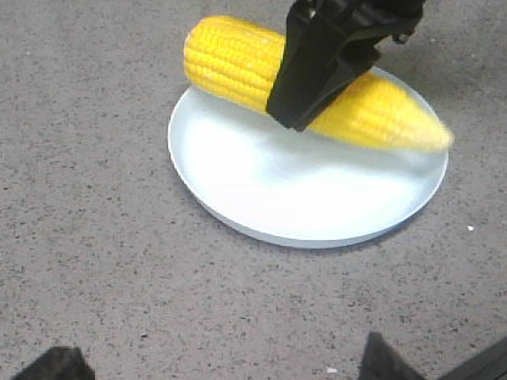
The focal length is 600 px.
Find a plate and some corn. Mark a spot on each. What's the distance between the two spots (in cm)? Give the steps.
Plate: at (290, 189), depth ≈ 38.1 cm
Corn: at (233, 55), depth ≈ 37.9 cm
Offset across the image ≈ 9.2 cm
Depth offset = 38.1 − 37.9 = 0.2 cm
Distance = √(offset across the image² + depth offset²) = √(9.2² + 0.2²) = 9.2 cm
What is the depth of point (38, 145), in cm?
40.8
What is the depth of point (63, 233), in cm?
36.2
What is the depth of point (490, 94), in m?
0.438
